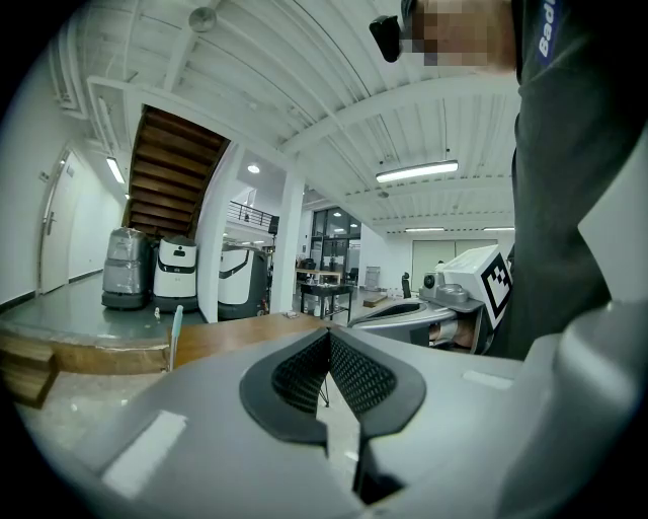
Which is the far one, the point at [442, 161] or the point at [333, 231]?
point at [333, 231]
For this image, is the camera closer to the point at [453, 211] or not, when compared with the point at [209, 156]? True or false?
false
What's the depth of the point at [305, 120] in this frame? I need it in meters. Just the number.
1.50
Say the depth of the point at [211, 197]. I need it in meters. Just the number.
2.03
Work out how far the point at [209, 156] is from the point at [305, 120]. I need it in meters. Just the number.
1.44
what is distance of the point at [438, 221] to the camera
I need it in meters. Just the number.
3.79
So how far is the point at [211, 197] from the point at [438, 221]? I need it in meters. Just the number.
5.42
